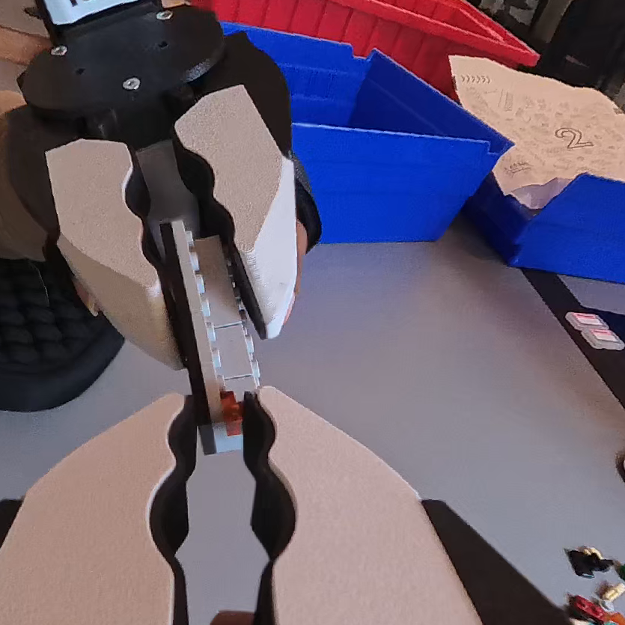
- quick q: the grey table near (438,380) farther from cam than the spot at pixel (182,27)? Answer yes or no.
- Yes
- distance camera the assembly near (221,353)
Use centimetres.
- In this image, the depth of the assembly near (221,353) is roughly 14.8 cm.
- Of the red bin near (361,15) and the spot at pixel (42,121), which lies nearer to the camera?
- Of the red bin near (361,15) and the spot at pixel (42,121), the one in front from the camera's view is the spot at pixel (42,121).
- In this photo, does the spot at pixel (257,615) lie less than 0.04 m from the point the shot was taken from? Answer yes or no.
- No
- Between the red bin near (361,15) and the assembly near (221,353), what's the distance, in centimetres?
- In the real scene, the red bin near (361,15) and the assembly near (221,353) are separated by 73.1 cm, point to point.
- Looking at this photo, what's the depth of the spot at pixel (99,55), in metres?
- From the lens, the spot at pixel (99,55) is about 0.227 m away.
